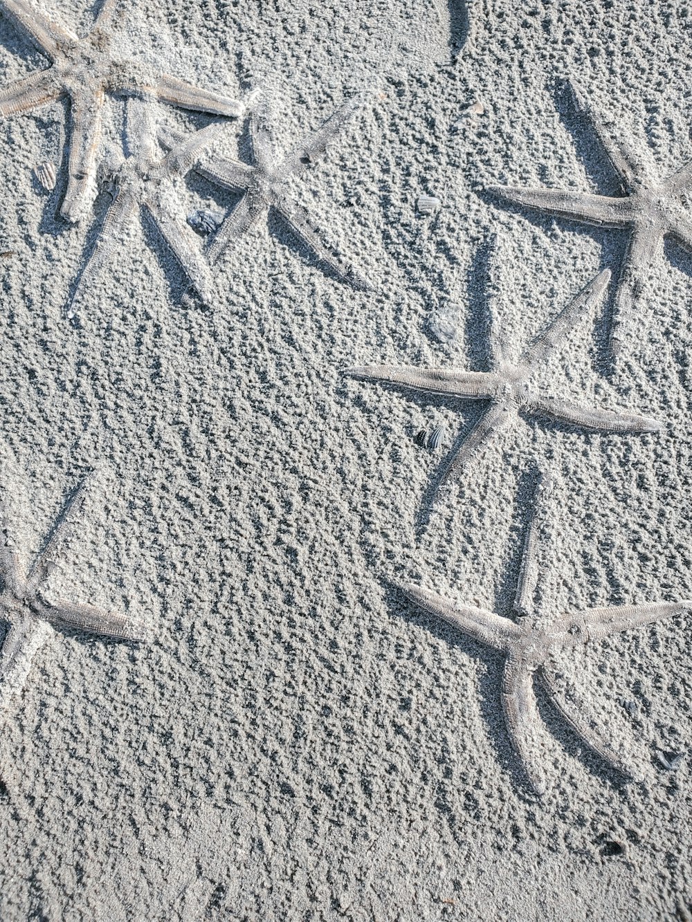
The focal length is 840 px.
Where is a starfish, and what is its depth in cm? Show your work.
Location: (512, 385)
Endpoints: (346, 371), (656, 421)
Span in the image = √((656 - 346)² + (421 - 371)²) = 314 px
Actual span ≈ 14.5 cm
Distance from the camera = focal length · actual span / span in the image = 840 · 14.5 / 314 = 38.8 cm
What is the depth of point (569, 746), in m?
0.378
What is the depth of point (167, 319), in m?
0.407
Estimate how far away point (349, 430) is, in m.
0.395
